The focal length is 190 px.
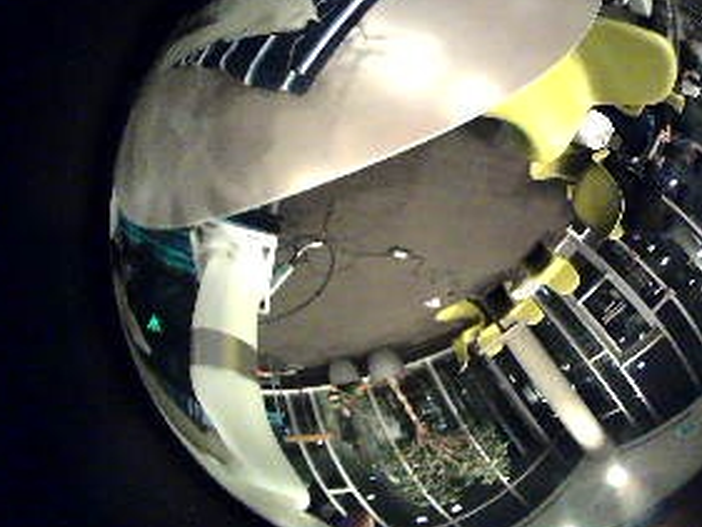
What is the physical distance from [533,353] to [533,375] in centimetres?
42.1

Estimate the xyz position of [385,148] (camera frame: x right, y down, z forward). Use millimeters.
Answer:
(22, -96, 142)

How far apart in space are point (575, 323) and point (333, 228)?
6398mm

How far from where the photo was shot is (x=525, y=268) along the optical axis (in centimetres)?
175.9

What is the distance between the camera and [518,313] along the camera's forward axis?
206.8 cm

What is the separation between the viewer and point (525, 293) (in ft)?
7.435

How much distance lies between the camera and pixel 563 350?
295.0 cm

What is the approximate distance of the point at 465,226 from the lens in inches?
48.13

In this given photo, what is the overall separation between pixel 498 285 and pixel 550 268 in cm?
88.8

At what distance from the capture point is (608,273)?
0.955 metres

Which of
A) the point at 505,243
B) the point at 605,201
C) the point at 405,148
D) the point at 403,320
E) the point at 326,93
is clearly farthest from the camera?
the point at 403,320

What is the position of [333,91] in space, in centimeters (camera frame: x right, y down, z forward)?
(-2.7, -11.8, 10.9)

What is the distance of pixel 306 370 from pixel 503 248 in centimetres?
337.0

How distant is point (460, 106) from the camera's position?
108 millimetres

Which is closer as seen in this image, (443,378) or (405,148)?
(405,148)

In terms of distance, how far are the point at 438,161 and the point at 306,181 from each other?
0.957m

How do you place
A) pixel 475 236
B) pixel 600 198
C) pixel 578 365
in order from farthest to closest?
pixel 578 365
pixel 475 236
pixel 600 198

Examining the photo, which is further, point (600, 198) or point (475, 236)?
point (475, 236)

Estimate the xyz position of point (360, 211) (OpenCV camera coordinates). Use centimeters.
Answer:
(4.5, -28.8, 106.3)

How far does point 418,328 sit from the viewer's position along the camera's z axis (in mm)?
2521

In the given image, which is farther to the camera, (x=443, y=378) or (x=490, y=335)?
(x=443, y=378)

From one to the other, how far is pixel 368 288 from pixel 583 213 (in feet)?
5.689

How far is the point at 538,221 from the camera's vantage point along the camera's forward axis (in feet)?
4.170
